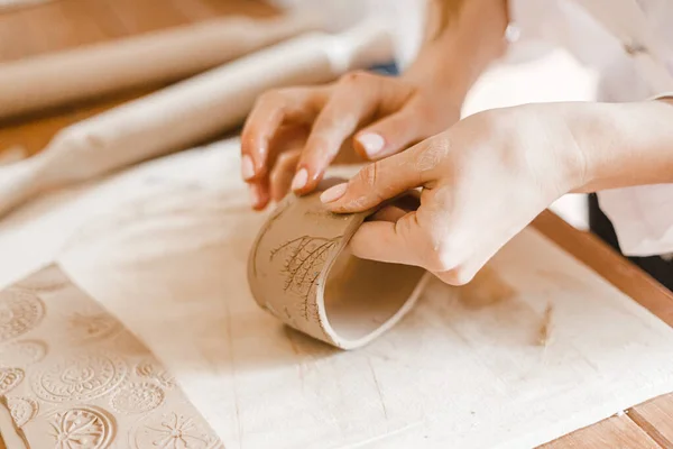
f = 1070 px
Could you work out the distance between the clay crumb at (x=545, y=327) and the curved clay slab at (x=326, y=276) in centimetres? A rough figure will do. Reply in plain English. Looks like 12 centimeters.
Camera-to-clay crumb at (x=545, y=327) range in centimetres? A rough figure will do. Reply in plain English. 55 centimeters.
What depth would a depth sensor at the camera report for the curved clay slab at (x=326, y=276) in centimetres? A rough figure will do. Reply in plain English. 52 centimeters, roughly.
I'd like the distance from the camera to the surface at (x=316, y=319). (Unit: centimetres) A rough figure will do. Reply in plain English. The camera is 52 centimeters from the surface at (x=316, y=319).
